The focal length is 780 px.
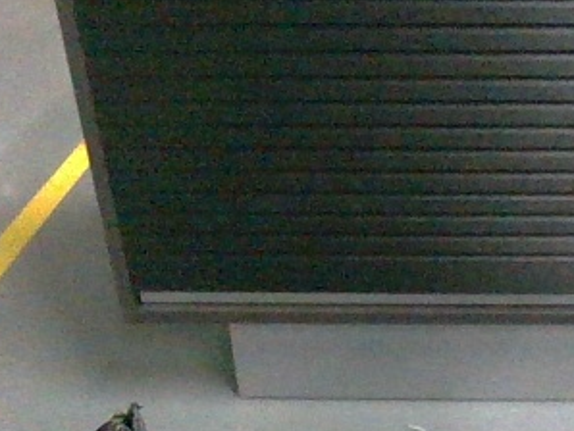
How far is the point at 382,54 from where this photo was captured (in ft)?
2.150

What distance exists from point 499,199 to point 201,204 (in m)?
0.282

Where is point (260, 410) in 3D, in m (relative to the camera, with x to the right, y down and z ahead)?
(-0.029, 0.226, 0.889)

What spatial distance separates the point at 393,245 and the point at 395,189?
0.197 feet

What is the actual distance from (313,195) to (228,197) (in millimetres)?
80

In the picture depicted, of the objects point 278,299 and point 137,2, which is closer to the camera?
point 137,2

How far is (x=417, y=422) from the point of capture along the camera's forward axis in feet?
2.792

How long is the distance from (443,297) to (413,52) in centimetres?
25.0

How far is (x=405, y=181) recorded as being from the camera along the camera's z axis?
706mm

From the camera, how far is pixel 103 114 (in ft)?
2.359

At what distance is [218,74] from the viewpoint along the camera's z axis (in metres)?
0.684

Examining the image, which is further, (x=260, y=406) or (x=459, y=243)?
(x=260, y=406)

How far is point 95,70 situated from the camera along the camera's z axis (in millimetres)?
699

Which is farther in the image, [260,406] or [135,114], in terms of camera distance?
[260,406]

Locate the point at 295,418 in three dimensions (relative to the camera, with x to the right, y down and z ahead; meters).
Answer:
(0.010, 0.233, 0.874)

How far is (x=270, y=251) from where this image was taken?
0.760 meters

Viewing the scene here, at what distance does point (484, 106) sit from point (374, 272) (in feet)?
0.649

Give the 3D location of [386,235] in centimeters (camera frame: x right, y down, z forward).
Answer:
(9.6, 1.9, 73.4)

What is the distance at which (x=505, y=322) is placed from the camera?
0.756 metres

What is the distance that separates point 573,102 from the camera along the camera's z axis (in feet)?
2.137

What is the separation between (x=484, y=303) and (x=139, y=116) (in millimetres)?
375
